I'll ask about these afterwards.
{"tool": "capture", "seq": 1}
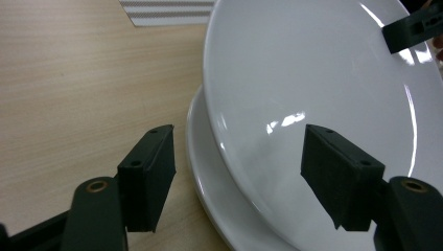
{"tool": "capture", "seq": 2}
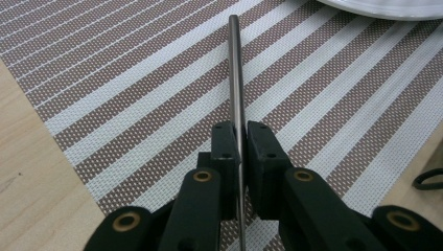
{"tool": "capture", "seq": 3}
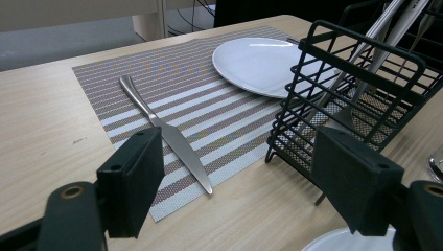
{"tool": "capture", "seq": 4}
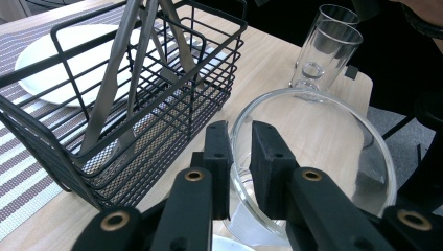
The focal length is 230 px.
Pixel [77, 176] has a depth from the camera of 12.5 centimeters.
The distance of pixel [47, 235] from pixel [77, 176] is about 12.4 centimeters.
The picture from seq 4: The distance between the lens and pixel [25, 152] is 24.4 centimeters.
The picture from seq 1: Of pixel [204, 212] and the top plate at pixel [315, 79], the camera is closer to pixel [204, 212].
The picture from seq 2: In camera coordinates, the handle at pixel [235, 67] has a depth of 11.7 centimeters.
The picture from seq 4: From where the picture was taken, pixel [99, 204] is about 15.9 centimeters away.
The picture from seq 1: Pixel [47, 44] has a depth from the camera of 17.7 centimeters.
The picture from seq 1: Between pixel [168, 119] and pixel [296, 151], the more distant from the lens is pixel [168, 119].
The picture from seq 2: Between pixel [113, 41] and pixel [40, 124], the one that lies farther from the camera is pixel [113, 41].
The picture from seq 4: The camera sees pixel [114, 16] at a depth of 45.8 centimeters.
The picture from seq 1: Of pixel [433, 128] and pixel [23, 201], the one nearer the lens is pixel [23, 201].
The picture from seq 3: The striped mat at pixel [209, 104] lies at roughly 31.0 centimeters from the camera.
